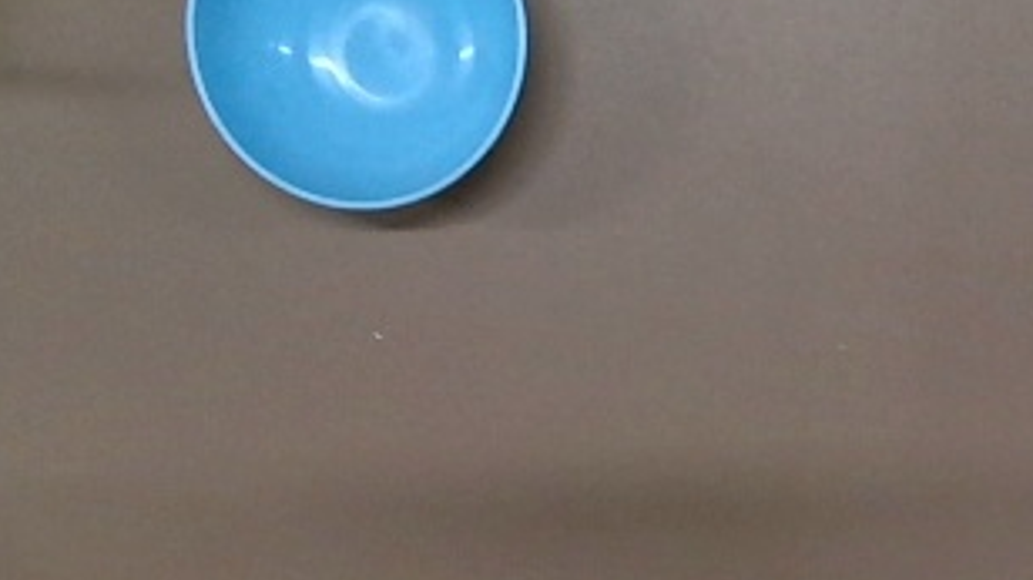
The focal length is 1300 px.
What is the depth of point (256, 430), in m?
0.59
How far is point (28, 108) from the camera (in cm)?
56.6
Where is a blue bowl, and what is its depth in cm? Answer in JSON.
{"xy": [357, 1], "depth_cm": 54.3}
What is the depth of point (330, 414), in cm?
58.6
